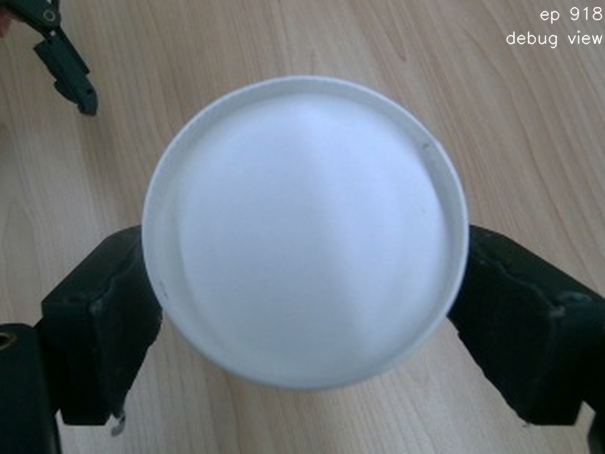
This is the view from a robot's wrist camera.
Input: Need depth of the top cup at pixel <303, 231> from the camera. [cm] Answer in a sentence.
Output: Relative to the camera, the top cup at pixel <303, 231> sits at a depth of 7.9 cm.
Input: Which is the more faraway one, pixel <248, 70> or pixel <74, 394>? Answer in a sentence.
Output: Between pixel <248, 70> and pixel <74, 394>, the object deeper in the scene is pixel <248, 70>.
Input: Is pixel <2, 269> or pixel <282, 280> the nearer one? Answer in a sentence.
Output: Between pixel <282, 280> and pixel <2, 269>, the nearer to the camera turns out to be pixel <282, 280>.
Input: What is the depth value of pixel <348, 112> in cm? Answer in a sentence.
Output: Relative to the camera, pixel <348, 112> sits at a depth of 8.1 cm.
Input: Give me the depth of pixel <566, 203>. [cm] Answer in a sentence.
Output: Pixel <566, 203> sits 26.5 cm from the camera.
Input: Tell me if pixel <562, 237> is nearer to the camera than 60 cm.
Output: yes
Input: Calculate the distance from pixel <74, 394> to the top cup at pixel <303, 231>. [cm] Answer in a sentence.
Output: In the real scene, pixel <74, 394> and the top cup at pixel <303, 231> are separated by 4.9 cm, point to point.
